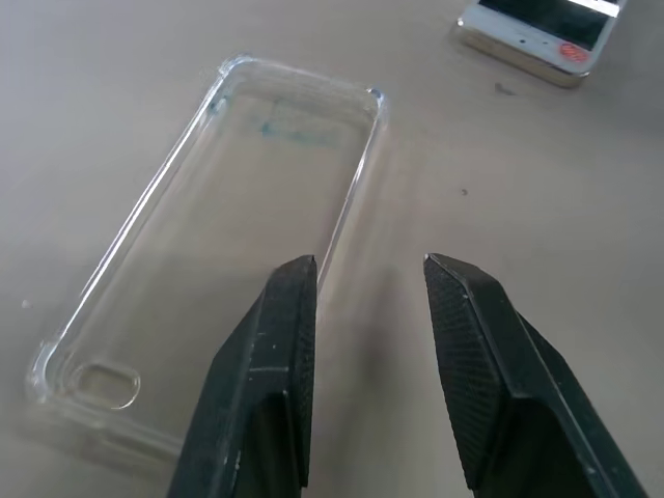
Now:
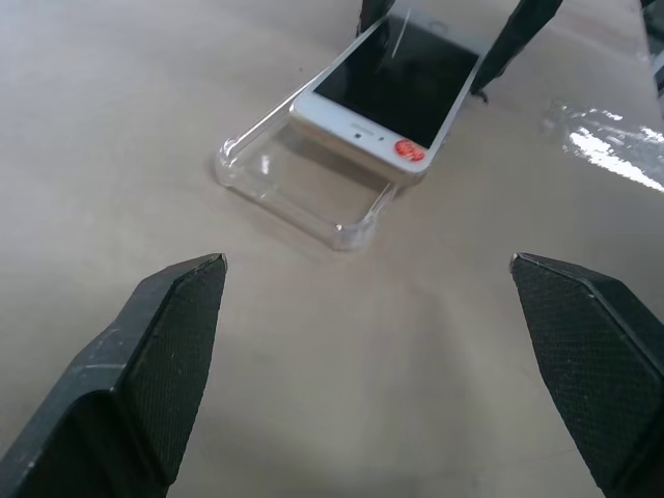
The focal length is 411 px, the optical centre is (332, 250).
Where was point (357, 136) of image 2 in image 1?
moved
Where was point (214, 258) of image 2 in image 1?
on the gripper
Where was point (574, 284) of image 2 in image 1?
on the gripper
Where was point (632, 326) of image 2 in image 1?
on the gripper
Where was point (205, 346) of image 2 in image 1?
on the gripper
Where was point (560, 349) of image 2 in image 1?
on the gripper
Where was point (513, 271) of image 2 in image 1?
on the gripper
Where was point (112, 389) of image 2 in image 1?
on the gripper
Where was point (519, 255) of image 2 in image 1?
on the gripper
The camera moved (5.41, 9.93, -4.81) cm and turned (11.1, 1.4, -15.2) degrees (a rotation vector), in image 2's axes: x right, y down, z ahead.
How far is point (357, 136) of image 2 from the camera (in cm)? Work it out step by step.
Same point in image 1: it moved, so can't triangulate
Depth ≈ 14.3 cm
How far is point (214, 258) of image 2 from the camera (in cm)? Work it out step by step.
Same point in image 1: it moves with the camera, so can't triangulate
Depth ≈ 9.1 cm
